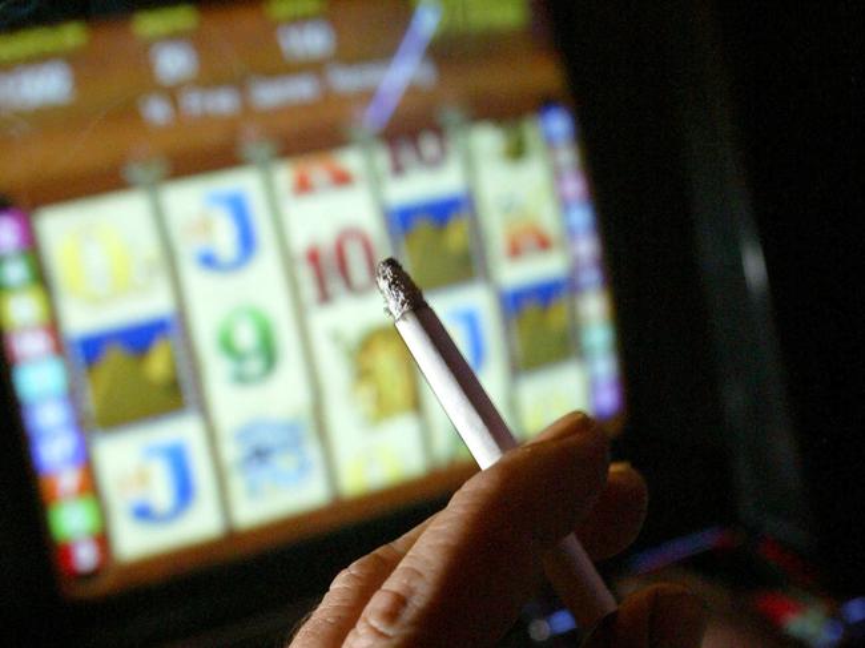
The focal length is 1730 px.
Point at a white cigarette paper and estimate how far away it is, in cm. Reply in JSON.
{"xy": [482, 429], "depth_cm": 31.0}
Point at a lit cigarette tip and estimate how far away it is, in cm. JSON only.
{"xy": [397, 289], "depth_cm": 30.4}
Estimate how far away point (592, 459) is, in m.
0.31
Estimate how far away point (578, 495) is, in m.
0.31
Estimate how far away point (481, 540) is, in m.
0.30
